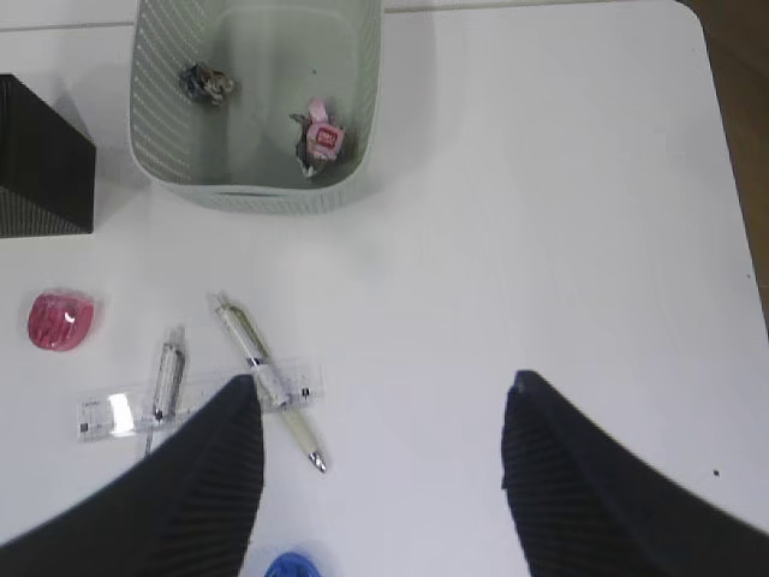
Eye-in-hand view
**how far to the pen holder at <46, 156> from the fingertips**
350 mm

